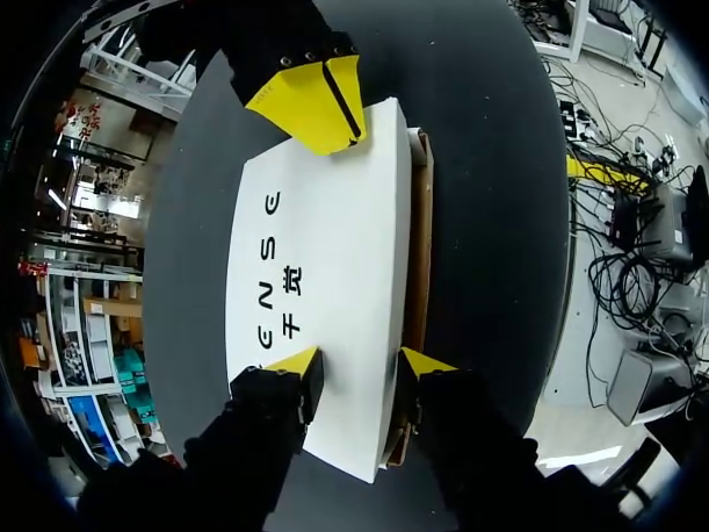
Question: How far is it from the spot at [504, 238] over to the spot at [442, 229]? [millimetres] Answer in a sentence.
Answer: In the real scene, the spot at [504, 238] and the spot at [442, 229] are separated by 39 millimetres, point to point.

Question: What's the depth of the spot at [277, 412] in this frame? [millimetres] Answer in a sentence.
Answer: Looking through the camera, the spot at [277, 412] is about 63 millimetres away.

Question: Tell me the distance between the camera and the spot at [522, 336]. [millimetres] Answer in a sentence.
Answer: The image puts the spot at [522, 336] at a depth of 117 millimetres.

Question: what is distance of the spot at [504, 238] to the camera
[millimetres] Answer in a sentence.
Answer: The camera sees the spot at [504, 238] at a depth of 126 millimetres.

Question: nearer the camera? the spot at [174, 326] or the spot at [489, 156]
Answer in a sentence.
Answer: In the depth comparison of the spot at [174, 326] and the spot at [489, 156], the closer one is the spot at [489, 156].

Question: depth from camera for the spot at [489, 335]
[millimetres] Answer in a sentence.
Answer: The estimated depth of the spot at [489, 335] from the camera is 127 millimetres.

